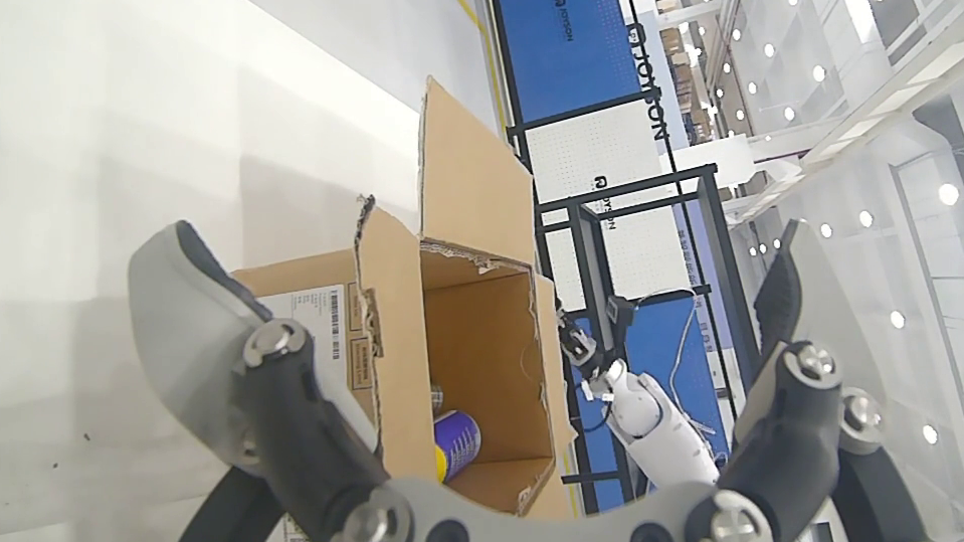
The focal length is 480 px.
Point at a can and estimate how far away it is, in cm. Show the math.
Pixel: (457, 441)
Opposite edges: (454, 411), (462, 471)
Span in the image = sqrt((462 - 454)**2 + (471 - 411)**2) = 61 px
Physical span ~ 6.3 cm
Depth = focal length * physical span / span in the image = 480 * 6.3 / 61 = 49.6 cm
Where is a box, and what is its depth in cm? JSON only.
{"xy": [457, 348], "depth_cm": 60.6}
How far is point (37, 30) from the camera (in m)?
0.260
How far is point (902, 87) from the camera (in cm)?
469.1
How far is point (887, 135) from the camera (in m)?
5.516
